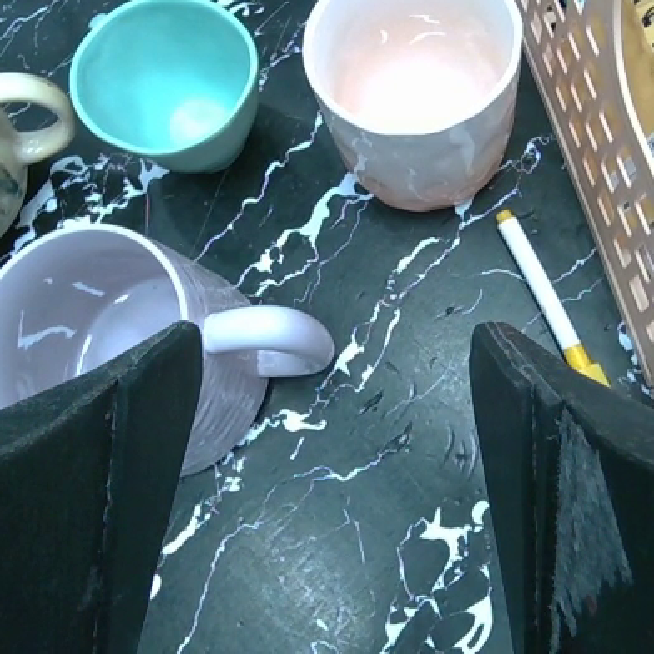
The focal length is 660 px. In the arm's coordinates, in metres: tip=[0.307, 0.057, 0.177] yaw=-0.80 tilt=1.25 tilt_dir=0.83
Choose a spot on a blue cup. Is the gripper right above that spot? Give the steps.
Blue cup: pixel (164, 70)
Where the gripper would land: (401, 423)
Offset right in the image ≈ -0.119 m
Offset up in the image ≈ 0.181 m
Image right, in the arm's axes = (cos(yaw), sin(yaw)) = (cos(-0.80), sin(-0.80)) = (0.697, -0.717)
Image up, in the arm's axes = (-sin(yaw), cos(yaw)) = (0.717, 0.697)
Move = offset right × image right + offset up × image up = -0.119 × (0.697, -0.717) + 0.181 × (0.717, 0.697) = (0.047, 0.211) m
New position = tip + move = (0.307, 0.057) + (0.047, 0.211) = (0.354, 0.268) m
Distance to move = √(0.047² + 0.211²) = 0.216 m
Lined up (within 0.02 m)? 0.216 ≥ 0.02, so no
